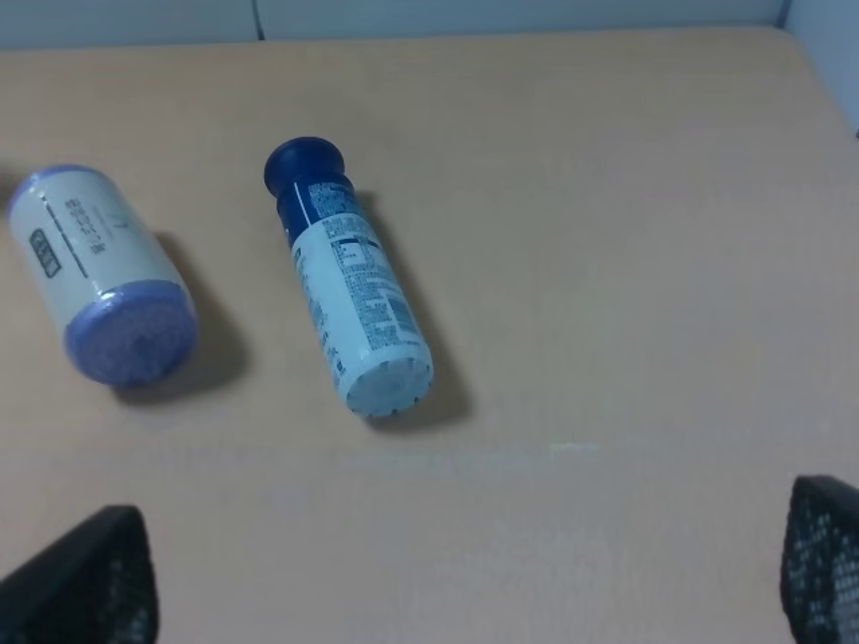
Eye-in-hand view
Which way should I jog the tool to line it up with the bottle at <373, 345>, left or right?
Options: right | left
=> left
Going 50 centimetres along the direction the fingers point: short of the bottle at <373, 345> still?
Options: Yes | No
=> No
